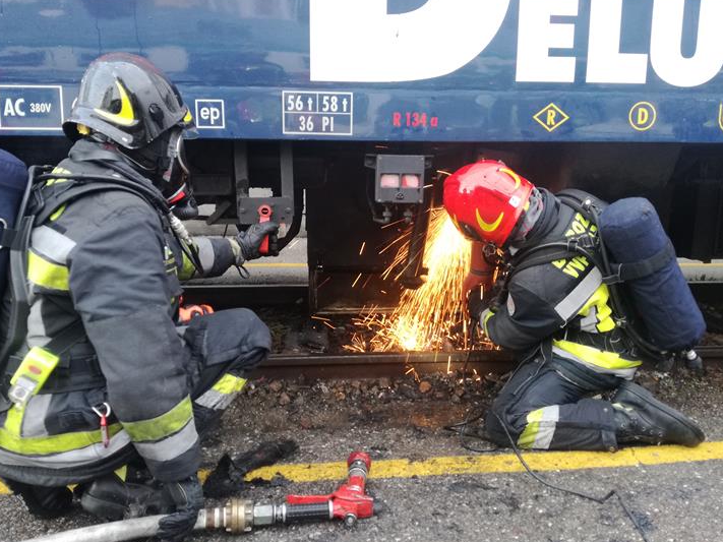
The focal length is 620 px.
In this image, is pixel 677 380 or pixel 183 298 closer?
pixel 677 380

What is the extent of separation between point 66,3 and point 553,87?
2.07 metres

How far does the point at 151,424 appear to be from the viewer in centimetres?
197

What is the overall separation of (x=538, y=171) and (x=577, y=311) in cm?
99

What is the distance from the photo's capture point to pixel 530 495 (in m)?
2.62

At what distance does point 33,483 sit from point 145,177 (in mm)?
1167

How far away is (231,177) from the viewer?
320cm

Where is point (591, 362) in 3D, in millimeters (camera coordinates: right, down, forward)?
(1140, 454, 3095)

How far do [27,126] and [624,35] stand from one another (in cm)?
257

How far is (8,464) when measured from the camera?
218 cm

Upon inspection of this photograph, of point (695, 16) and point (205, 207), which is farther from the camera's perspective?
point (205, 207)

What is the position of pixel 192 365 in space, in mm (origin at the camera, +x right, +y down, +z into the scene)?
(-650, 364, 2389)

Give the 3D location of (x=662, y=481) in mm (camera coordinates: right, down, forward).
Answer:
(1314, 919, 2724)

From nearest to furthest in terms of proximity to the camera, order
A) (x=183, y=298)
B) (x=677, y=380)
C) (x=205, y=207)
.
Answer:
(x=677, y=380) → (x=183, y=298) → (x=205, y=207)

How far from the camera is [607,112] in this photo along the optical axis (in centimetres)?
277

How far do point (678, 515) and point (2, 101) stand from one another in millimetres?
3233

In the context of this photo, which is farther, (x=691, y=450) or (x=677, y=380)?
(x=677, y=380)

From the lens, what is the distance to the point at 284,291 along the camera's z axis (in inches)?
196

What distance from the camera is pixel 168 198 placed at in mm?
2503

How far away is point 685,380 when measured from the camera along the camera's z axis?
12.4ft

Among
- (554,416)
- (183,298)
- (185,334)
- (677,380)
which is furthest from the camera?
(183,298)

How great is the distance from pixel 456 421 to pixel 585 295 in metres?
0.95

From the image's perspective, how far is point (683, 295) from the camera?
289 cm
